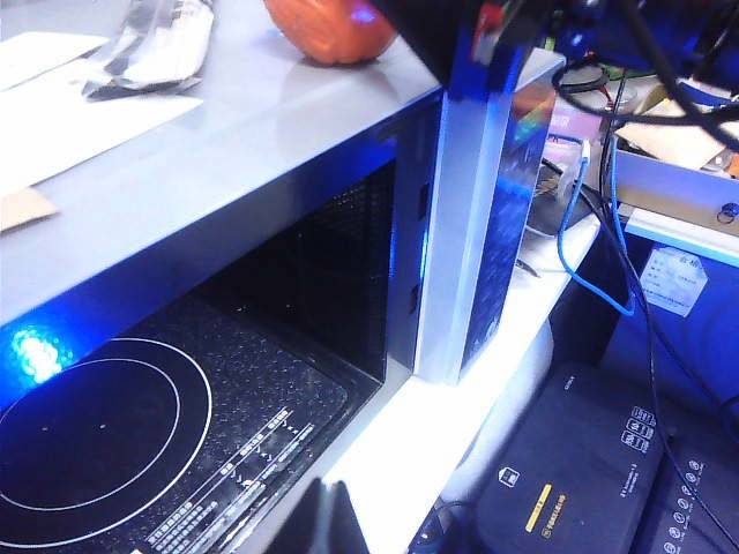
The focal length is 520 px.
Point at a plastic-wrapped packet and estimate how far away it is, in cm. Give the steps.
Pixel: (157, 51)
Edges: (101, 49), (207, 49)
Size in the image = 207 - 101 = 106 px
Actual size ≈ 5.5 cm
Distance from the camera = focal length * actual size / size in the image = 520 * 5.5 / 106 = 27.0 cm
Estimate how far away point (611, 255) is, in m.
0.677
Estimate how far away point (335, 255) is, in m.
0.333
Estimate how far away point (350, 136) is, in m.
0.214
